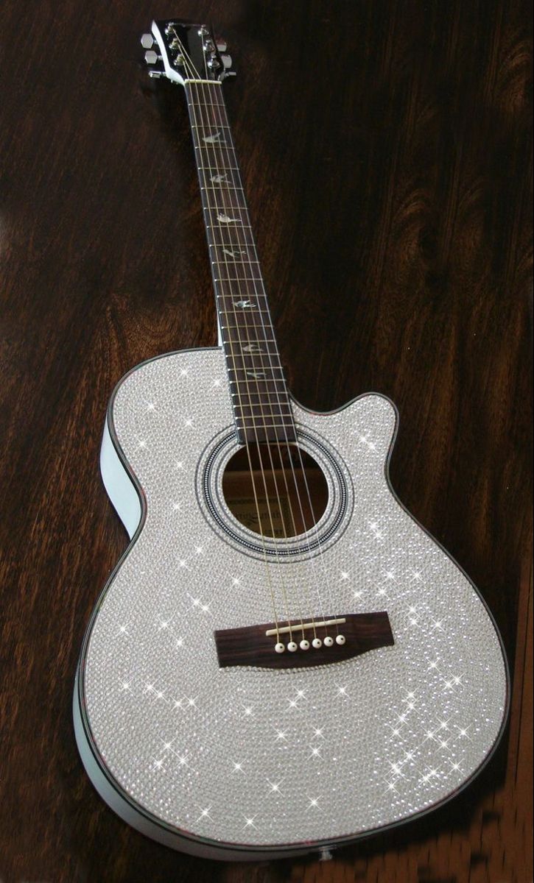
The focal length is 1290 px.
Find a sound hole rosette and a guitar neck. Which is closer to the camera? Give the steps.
Sound hole rosette: pixel (270, 544), depth ~ 130.5 cm
Guitar neck: pixel (238, 277), depth ~ 145.6 cm
Comparison: 130.5 < 145.6
Closer to the camera: sound hole rosette
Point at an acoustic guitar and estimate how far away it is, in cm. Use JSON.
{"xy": [272, 583], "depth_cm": 128.2}
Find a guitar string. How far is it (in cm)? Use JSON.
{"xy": [239, 394], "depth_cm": 137.9}
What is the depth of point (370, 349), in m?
1.628
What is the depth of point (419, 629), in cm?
129.4
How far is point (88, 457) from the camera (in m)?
1.466
